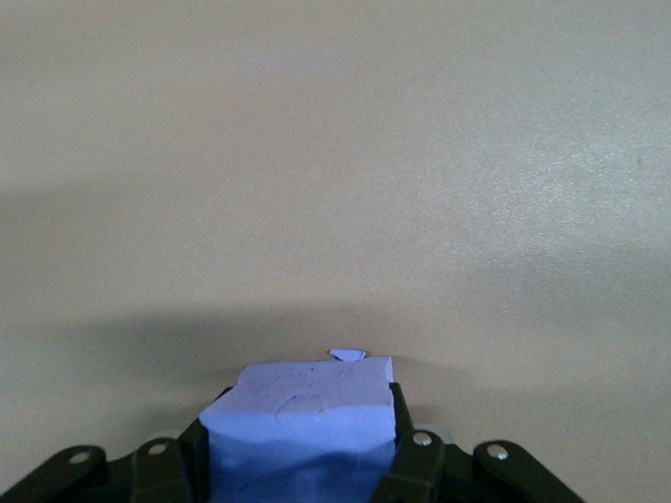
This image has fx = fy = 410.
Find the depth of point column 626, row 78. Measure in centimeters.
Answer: 16 cm
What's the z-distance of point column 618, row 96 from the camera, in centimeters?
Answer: 16 cm
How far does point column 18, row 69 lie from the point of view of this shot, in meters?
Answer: 0.20 m
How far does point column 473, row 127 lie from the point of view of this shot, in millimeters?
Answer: 169 mm
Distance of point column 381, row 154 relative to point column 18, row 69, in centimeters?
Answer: 18 cm
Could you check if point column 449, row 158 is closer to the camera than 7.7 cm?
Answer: no
